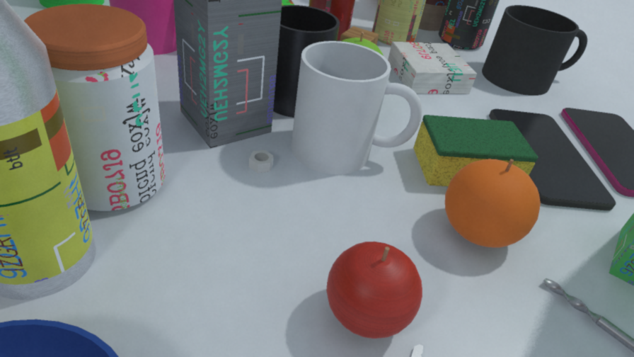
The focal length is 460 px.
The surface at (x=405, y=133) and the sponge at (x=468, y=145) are 56 millimetres apart.
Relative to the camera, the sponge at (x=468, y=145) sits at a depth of 412 millimetres.
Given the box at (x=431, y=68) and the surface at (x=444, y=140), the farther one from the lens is the box at (x=431, y=68).
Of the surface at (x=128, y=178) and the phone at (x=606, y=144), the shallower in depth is the surface at (x=128, y=178).
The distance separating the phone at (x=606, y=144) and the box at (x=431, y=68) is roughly 210 millimetres.
